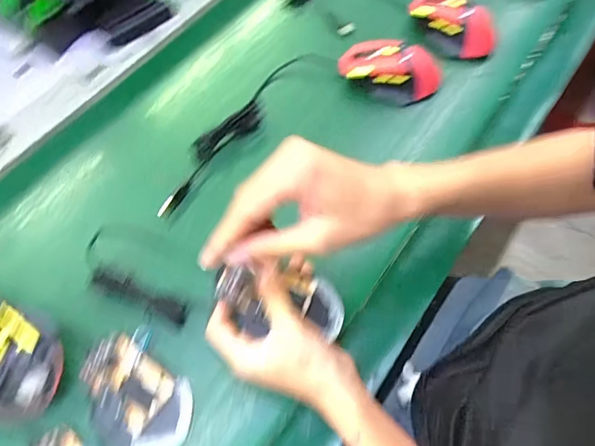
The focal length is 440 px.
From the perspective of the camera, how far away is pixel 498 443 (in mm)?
348

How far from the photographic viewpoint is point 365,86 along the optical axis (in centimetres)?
52.1

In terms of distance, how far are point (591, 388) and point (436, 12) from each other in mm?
466

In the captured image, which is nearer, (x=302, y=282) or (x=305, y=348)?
(x=305, y=348)

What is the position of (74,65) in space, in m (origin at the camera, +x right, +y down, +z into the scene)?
(-0.278, -0.196, 0.547)

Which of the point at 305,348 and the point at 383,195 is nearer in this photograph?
the point at 383,195

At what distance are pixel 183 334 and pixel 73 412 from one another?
110 mm

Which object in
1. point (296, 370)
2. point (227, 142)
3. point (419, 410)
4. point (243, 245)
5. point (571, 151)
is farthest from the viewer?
point (227, 142)

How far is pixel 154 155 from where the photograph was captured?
999 millimetres

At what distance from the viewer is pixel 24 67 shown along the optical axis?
54.5 centimetres

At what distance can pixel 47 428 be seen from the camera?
37.0cm

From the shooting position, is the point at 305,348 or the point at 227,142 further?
the point at 227,142

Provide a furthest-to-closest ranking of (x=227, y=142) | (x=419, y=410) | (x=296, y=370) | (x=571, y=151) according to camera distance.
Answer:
(x=227, y=142), (x=419, y=410), (x=571, y=151), (x=296, y=370)

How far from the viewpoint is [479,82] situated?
1.851 feet

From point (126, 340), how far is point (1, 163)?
0.897 ft

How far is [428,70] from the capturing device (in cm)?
53.8

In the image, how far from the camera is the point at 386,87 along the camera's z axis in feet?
1.714

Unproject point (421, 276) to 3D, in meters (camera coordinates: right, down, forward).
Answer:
(0.123, 0.053, 0.437)

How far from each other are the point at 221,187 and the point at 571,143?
357 mm

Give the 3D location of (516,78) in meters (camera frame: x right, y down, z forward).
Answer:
(0.287, -0.190, 0.576)

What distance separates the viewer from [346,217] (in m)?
0.281

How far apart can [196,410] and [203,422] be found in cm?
1.3

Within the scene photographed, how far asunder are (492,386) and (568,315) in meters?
0.087
